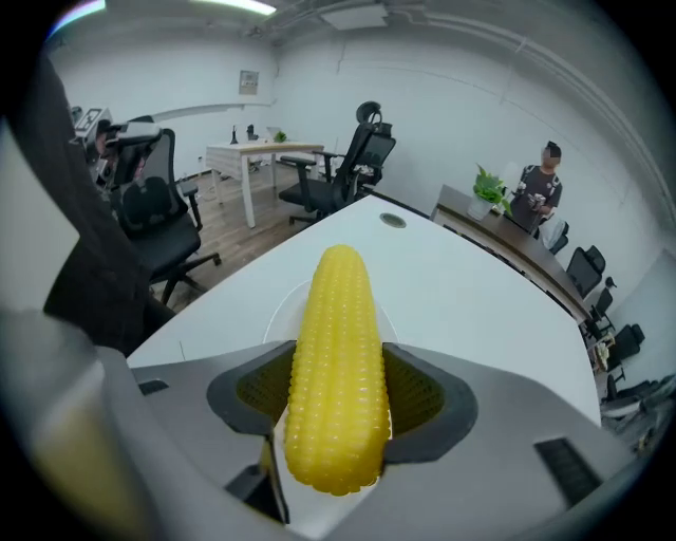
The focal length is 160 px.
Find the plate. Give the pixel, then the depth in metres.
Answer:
[278,314], 0.156 metres

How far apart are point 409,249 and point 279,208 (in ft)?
6.398

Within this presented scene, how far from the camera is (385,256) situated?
0.874 ft

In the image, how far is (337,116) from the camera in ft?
7.804

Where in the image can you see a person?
(542, 190)

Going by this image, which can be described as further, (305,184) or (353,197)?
(353,197)

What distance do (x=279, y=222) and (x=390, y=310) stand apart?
172.7 centimetres

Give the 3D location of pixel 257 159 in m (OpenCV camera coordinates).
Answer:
(-2.116, -2.745, 3.453)

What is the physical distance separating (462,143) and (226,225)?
126.70 inches

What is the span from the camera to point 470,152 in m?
1.569

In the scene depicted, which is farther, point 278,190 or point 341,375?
point 278,190

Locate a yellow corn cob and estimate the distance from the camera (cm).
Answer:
(336, 370), 8.1 cm

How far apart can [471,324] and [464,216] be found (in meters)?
0.605

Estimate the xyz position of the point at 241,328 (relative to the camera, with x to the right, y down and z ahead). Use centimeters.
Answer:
(-10.0, 6.5, 14.3)

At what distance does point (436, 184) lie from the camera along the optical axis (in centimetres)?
208.9

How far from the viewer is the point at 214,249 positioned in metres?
1.242

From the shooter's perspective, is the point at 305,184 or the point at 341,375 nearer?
the point at 341,375

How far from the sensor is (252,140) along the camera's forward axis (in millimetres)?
1648

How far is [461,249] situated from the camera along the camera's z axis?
1.116 feet

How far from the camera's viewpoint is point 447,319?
193 millimetres
